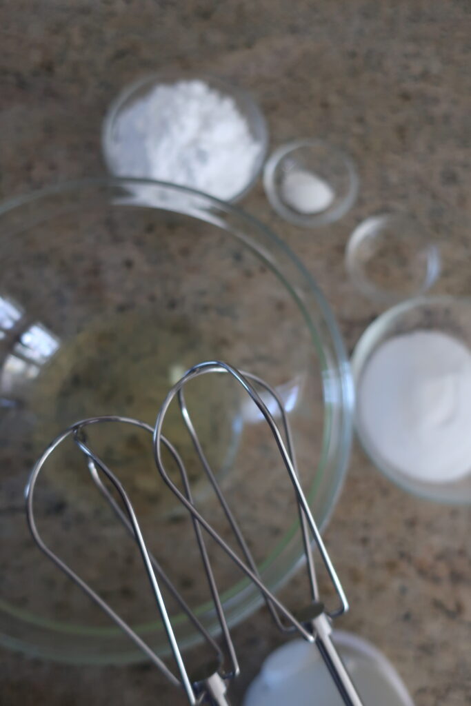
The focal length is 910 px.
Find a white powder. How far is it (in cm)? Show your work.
Location: (185, 140)
Edges: (114, 124), (258, 155)
Size in pixels = √((258 − 114)² + (155 − 124)²) = 147 px
Actual size ≈ 8.8 cm
Distance from the camera = focal length × actual size ÷ size in pixels = 910 × 8.8 ÷ 147 = 54.5 cm
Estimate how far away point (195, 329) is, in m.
0.549
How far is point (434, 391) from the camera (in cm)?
53.2
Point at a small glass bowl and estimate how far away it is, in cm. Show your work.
Location: (138, 144)
Edges: (103, 123), (267, 128)
Size in pixels = √((267 − 103)² + (128 − 123)²) = 164 px
Actual size ≈ 10.1 cm
Distance from the camera = focal length × actual size ÷ size in pixels = 910 × 10.1 ÷ 164 = 56.0 cm
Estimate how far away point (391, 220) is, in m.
0.576
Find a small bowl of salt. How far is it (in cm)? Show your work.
Location: (310, 182)
Edges: (264, 169), (356, 196)
Size in pixels = √((356 − 264)² + (196 − 169)²) = 96 px
Actual size ≈ 6.1 cm
Distance from the camera = focal length × actual size ÷ size in pixels = 910 × 6.1 ÷ 96 = 57.8 cm
